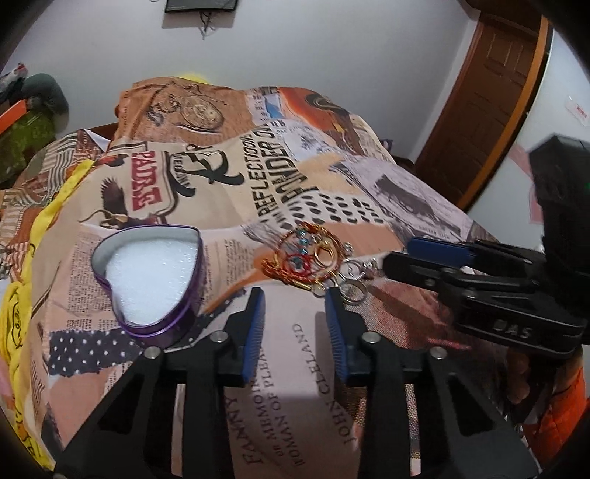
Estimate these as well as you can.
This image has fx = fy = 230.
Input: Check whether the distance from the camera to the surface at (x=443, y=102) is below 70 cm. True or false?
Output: False
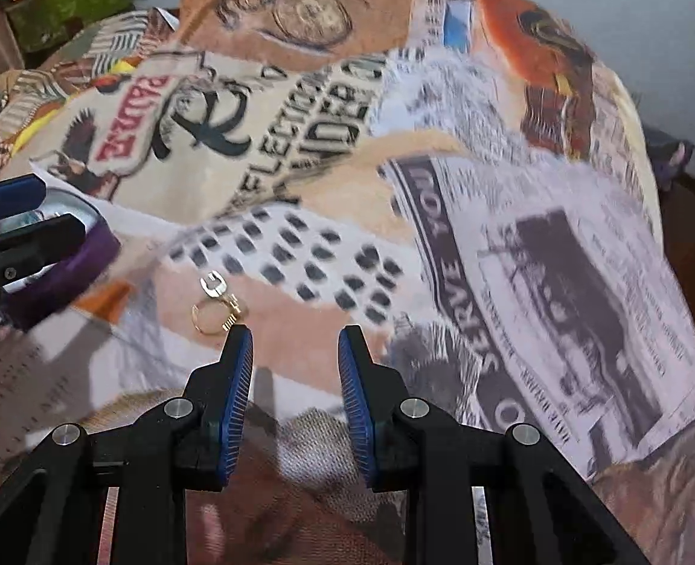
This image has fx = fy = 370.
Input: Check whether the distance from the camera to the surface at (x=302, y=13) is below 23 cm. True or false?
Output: False
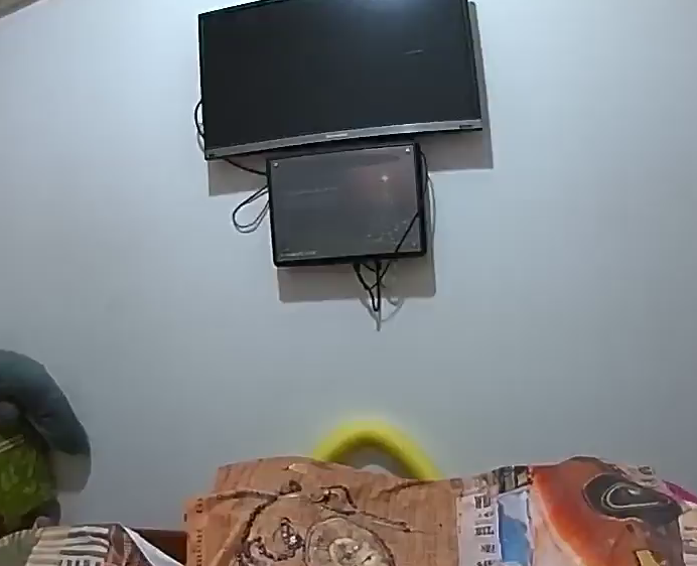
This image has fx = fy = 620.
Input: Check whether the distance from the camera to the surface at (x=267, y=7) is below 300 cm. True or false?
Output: True
